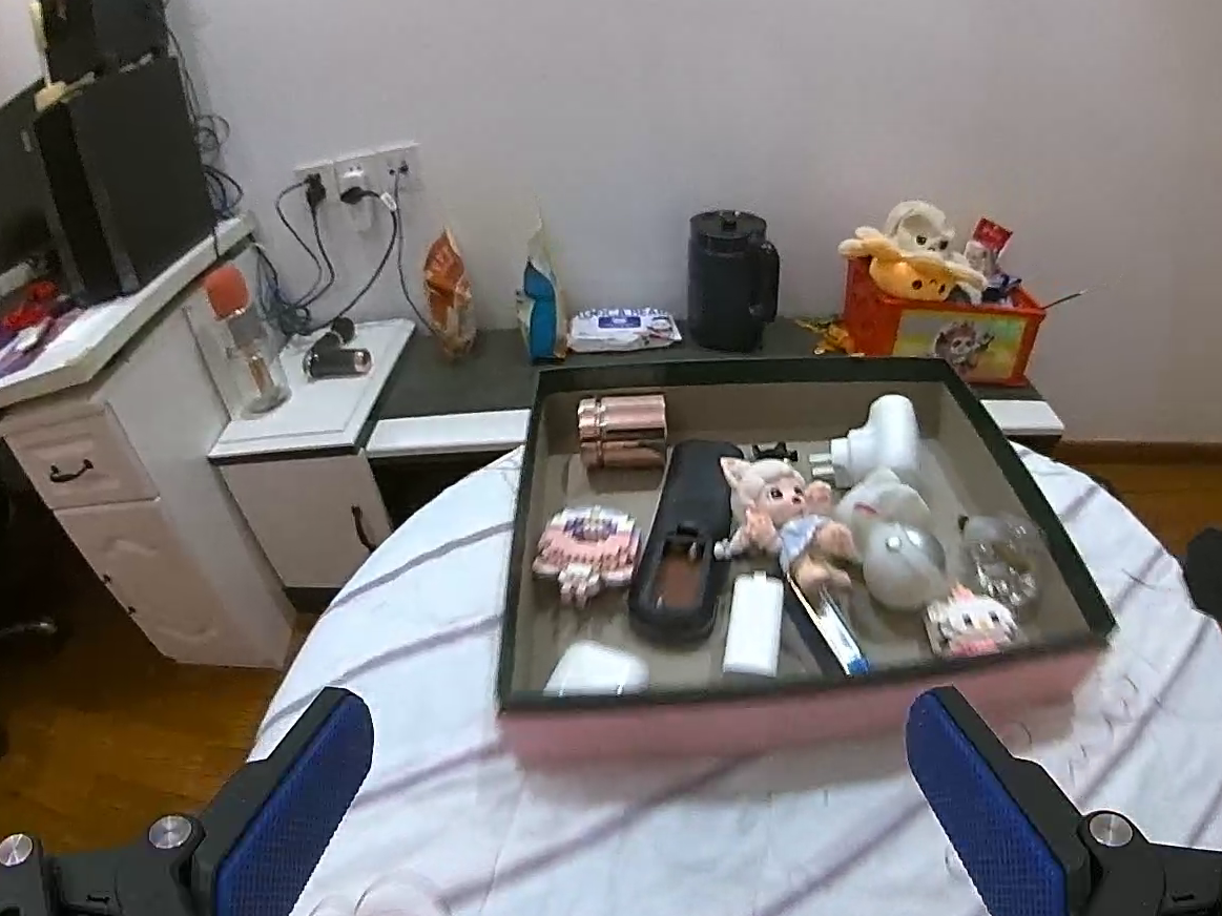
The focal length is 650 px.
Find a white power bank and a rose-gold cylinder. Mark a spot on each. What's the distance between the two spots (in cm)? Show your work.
White power bank: pixel (757, 595), depth ≈ 28.4 cm
Rose-gold cylinder: pixel (623, 429), depth ≈ 38.6 cm
Offset across the image ≈ 10.5 cm
Depth offset = 38.6 - 28.4 = 10.2 cm
Distance = √(offset across the image² + depth offset²) = √(10.5² + 10.2²) = 14.6 cm
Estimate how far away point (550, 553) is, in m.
0.33
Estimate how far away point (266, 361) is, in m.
0.96
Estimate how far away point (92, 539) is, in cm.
83.4
